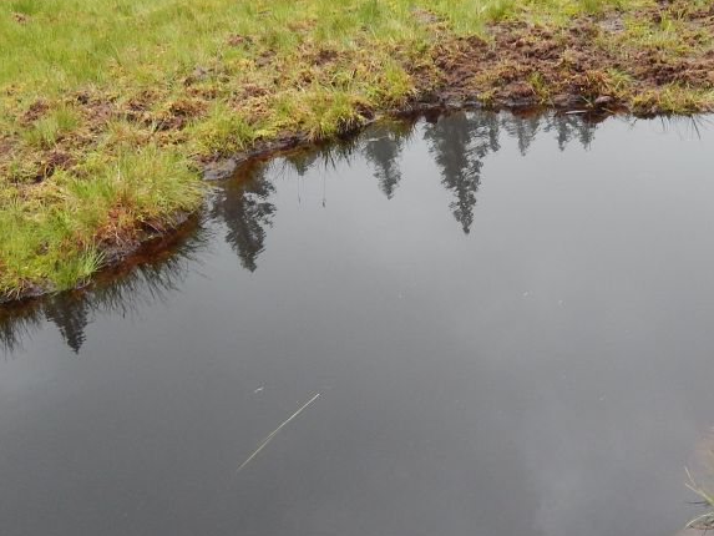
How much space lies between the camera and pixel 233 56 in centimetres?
775

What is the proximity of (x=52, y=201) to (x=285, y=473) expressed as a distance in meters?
3.43

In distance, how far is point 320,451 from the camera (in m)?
2.99

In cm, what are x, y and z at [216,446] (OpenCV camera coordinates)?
(-61, 78, 311)

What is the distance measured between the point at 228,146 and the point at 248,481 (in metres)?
3.85

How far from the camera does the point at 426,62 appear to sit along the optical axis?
704cm

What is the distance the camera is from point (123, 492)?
2957 millimetres

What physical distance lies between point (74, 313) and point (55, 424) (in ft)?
3.57

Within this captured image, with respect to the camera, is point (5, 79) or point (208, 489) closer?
point (208, 489)

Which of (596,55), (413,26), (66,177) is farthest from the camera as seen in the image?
(413,26)

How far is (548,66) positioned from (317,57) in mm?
2489

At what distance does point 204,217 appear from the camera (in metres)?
5.31

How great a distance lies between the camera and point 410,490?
9.01 ft

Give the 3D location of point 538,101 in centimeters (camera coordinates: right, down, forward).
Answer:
(172, -158, 629)

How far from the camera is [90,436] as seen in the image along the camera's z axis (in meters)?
3.30

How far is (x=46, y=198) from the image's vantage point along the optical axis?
17.7 feet

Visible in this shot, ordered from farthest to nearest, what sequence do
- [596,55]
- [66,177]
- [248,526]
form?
[596,55] → [66,177] → [248,526]

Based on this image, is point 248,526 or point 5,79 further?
point 5,79

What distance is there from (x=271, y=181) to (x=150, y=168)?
0.94 metres

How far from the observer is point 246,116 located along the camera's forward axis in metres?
6.41

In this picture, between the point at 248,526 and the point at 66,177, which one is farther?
the point at 66,177

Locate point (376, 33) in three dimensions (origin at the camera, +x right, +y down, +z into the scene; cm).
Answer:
(24, -273, 786)

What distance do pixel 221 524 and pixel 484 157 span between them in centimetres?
369
